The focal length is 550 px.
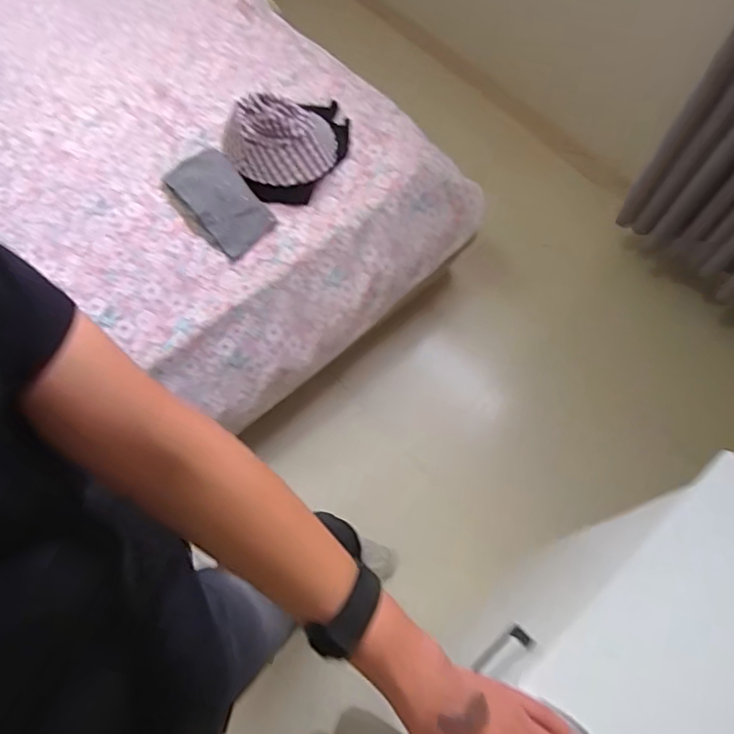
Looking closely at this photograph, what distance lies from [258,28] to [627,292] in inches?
56.39

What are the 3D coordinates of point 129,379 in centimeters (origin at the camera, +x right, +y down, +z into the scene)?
(-14.7, 0.8, 33.8)

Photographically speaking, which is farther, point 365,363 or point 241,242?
point 365,363

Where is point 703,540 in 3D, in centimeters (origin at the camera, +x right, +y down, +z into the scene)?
(33.3, 17.1, 54.0)

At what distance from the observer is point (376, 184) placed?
139.4 centimetres

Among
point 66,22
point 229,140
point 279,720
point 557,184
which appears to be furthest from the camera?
point 557,184

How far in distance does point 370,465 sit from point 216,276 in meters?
0.785

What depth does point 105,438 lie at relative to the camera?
1.083 ft

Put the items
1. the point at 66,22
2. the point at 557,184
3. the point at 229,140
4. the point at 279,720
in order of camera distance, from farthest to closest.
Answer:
1. the point at 557,184
2. the point at 66,22
3. the point at 229,140
4. the point at 279,720

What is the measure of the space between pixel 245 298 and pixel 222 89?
0.642 m

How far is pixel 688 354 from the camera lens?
1703 mm

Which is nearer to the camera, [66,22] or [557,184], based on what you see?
[66,22]

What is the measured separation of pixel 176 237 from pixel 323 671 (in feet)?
3.528

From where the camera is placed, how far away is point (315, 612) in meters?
0.371

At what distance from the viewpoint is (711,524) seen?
0.536 meters

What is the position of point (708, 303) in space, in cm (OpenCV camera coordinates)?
(106.2, -19.7, 169.9)

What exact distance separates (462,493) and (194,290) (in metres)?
0.998

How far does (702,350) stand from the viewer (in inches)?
66.44

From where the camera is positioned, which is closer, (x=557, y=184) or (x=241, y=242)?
(x=241, y=242)

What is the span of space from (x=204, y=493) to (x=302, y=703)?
109.4 cm

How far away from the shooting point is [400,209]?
140.3 cm

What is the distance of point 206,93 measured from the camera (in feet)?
4.910

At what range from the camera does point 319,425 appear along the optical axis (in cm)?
178.3
